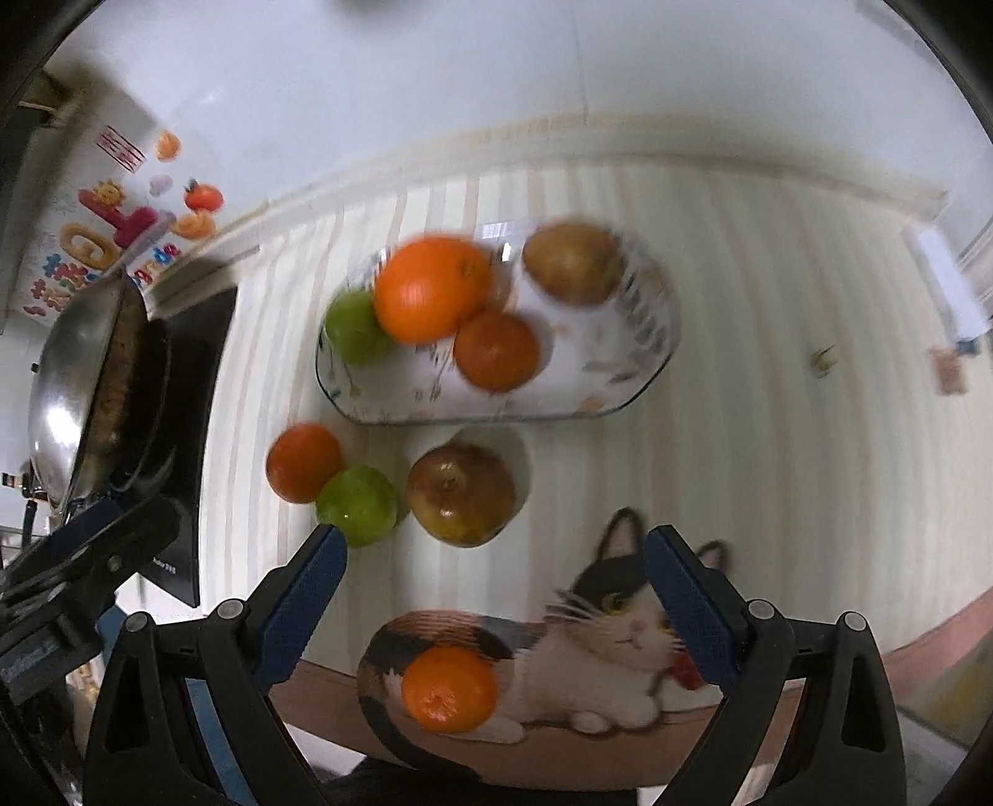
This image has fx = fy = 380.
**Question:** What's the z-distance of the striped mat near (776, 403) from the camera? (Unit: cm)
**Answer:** 22.5 cm.

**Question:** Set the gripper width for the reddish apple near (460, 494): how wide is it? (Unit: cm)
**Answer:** 6.3 cm.

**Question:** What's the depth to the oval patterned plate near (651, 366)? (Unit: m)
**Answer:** 0.231 m.

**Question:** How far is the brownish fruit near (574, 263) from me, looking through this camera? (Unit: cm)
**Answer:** 21.9 cm.

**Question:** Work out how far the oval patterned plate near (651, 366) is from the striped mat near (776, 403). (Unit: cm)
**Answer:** 10.7 cm.

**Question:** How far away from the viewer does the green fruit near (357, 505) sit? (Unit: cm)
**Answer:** 23.3 cm.

